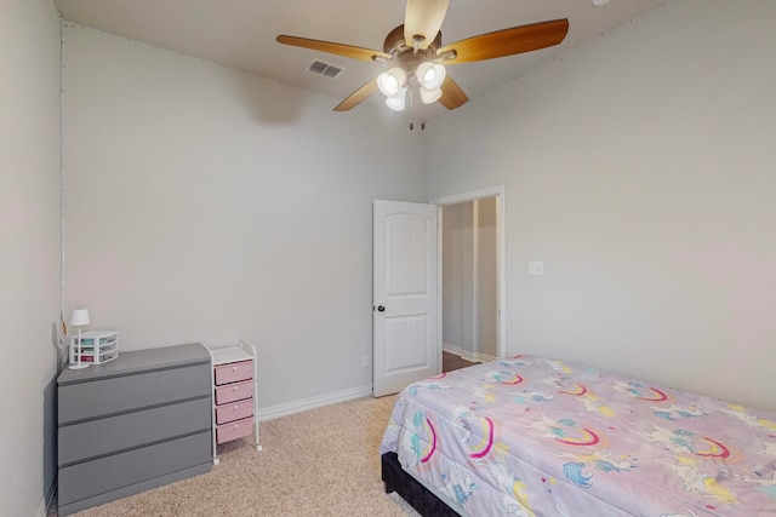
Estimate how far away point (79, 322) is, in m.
2.102
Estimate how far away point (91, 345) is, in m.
2.139
